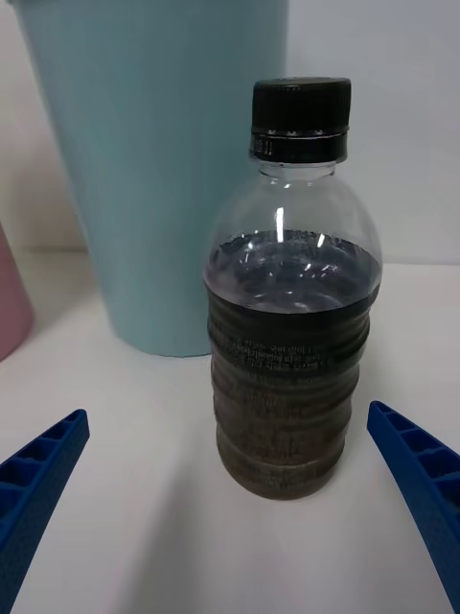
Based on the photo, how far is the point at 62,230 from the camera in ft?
1.440

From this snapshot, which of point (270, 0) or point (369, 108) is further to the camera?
point (369, 108)

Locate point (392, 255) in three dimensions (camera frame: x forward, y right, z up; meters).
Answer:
(0.397, 0.176, 0.057)

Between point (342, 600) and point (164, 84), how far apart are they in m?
0.249

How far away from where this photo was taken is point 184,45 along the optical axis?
7.05 inches

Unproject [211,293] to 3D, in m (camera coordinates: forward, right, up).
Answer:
(0.144, -0.006, 0.006)

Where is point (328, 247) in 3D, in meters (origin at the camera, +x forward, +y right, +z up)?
(0.127, 0.034, 0.021)

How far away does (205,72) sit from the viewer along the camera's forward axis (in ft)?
0.618

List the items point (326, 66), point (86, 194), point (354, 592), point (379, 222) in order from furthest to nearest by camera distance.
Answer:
point (379, 222) → point (326, 66) → point (86, 194) → point (354, 592)

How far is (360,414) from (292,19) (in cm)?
30.8

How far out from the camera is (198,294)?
257 mm

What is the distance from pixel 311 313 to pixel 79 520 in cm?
15.9

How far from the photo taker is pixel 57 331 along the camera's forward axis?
321 mm

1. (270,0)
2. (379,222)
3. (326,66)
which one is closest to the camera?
(270,0)

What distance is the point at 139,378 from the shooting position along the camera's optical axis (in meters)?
0.270

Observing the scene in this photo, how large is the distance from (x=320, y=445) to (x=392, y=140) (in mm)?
292

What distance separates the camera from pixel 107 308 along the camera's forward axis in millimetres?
295

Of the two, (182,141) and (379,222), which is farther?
(379,222)

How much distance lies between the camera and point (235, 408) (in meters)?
0.163

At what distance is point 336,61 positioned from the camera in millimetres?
311

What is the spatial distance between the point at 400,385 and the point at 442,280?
0.165 meters

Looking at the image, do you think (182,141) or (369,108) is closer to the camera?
(182,141)

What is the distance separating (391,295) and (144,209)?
0.792 ft
